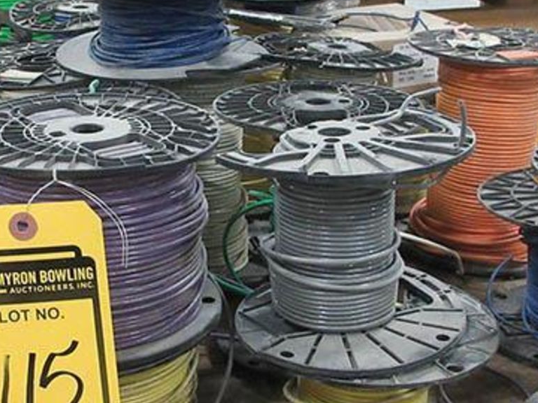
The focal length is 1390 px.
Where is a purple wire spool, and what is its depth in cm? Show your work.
Position in the image: (123, 195)
Opposite edges: (37, 99), (211, 327)
Apparent size = √((211 - 37)² + (327 - 99)²) = 287 px
Real size ≈ 16.8 cm
Depth = focal length · real size / apparent size = 1390 · 16.8 / 287 = 81.4 cm
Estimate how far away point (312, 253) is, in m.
0.863
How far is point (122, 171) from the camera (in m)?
0.768
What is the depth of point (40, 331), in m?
0.726
